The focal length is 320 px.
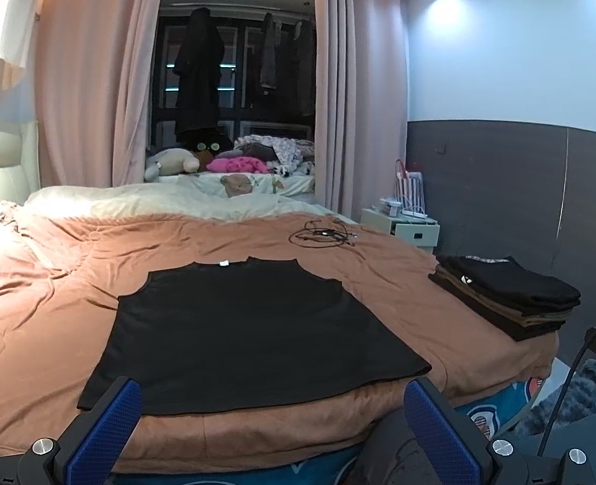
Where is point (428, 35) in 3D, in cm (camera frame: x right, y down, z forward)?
(95.7, -151.5, 178.0)

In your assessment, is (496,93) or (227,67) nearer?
(496,93)

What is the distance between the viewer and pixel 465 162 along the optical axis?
170.2cm

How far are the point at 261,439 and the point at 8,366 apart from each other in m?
0.443

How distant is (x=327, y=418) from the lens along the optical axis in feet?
1.210

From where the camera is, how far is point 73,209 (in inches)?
43.59

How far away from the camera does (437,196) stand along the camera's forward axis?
6.424 ft

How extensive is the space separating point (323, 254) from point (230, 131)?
1896 millimetres

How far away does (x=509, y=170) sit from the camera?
1408mm

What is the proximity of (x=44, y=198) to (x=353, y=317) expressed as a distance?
147.4 cm

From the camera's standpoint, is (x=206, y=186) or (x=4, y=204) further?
(x=206, y=186)

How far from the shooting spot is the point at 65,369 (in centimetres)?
36.4

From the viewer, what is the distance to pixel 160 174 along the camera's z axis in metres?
1.828

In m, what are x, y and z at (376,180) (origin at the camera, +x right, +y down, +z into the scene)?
(0.538, -0.430, 2.094)

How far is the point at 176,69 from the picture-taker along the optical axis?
1.744m

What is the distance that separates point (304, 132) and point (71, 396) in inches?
105.65

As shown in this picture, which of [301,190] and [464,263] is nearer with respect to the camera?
[464,263]
